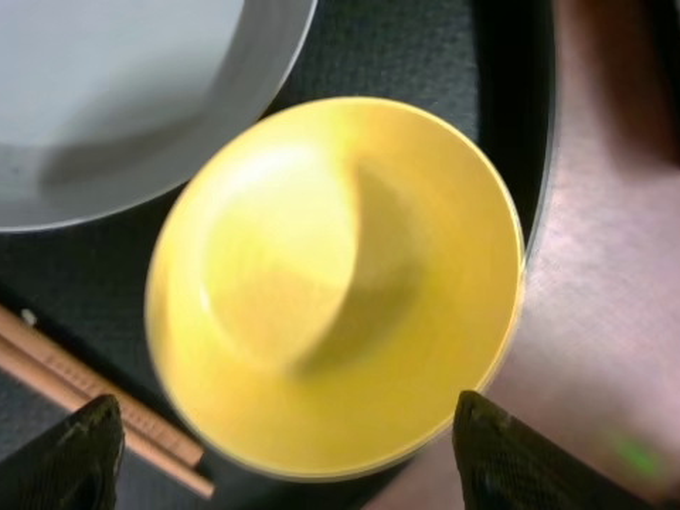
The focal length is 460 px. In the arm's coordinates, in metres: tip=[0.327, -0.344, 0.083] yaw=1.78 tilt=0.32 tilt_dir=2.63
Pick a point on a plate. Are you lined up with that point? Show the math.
Plate: pixel (50, 98)
Going straight down, the gripper lands at: (242, 298)
Gap right in the image ~ -0.061 m
Gap up in the image ~ 0.071 m
Image right, in the arm's axes = (cos(yaw), sin(yaw)) = (cos(1.78), sin(1.78)) = (-0.208, 0.978)
Image up, in the arm's axes = (-sin(yaw), cos(yaw)) = (-0.978, -0.208)
Move = gap right * image right + gap up * image up = -0.061 * (-0.208, 0.978) + 0.071 * (-0.978, -0.208) = (-0.057, -0.074) m
Target = tip + move = (0.327, -0.344) + (-0.057, -0.074) = (0.270, -0.418) m
Distance to move = sqrt((-0.057)**2 + (-0.074)**2) = 0.093 m
Lined up (within 0.02 m)? 0.093 >= 0.02, so no
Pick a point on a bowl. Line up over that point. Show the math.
Bowl: pixel (332, 284)
Going straight down, the gripper lands at: (242, 298)
Gap right in the image ~ 0.037 m
Gap up in the image ~ 0.003 m
Image right, in the arm's axes = (cos(yaw), sin(yaw)) = (cos(1.78), sin(1.78)) = (-0.208, 0.978)
Image up, in the arm's axes = (-sin(yaw), cos(yaw)) = (-0.978, -0.208)
Move = gap right * image right + gap up * image up = 0.037 * (-0.208, 0.978) + 0.003 * (-0.978, -0.208) = (-0.011, 0.036) m
Target = tip + move = (0.327, -0.344) + (-0.011, 0.036) = (0.316, -0.308) m
Distance to move = sqrt((-0.011)**2 + 0.036**2) = 0.038 m
Lined up already (within 0.02 m)? 0.038 >= 0.02, so no
